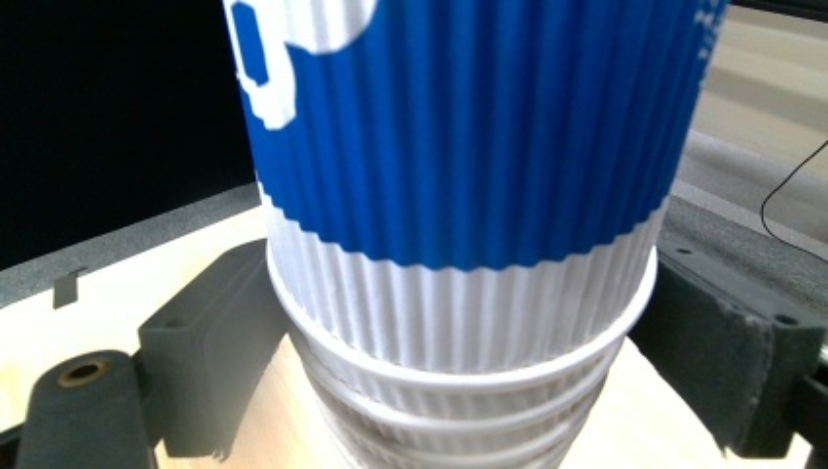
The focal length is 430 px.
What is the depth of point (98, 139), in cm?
86.7
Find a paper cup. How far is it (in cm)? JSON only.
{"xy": [467, 124], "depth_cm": 4.1}
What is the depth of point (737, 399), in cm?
6.8
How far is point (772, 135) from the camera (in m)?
1.308
